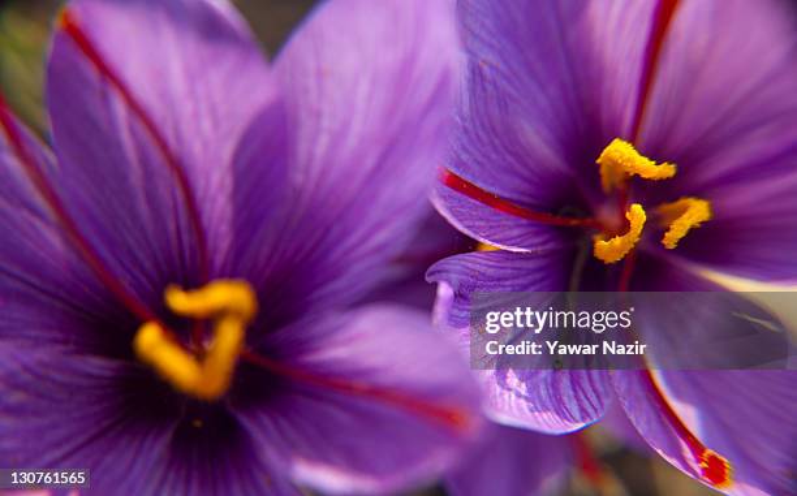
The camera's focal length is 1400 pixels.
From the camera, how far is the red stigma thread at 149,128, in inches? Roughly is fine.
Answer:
4
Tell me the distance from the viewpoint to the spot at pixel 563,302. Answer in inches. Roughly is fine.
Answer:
5
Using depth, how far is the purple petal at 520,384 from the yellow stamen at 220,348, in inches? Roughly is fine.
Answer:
1
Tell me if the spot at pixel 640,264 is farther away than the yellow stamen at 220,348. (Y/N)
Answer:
Y
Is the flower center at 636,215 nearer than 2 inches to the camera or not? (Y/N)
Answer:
N
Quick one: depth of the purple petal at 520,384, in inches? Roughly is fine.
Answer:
5
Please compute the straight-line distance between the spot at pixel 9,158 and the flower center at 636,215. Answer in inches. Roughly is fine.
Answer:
2
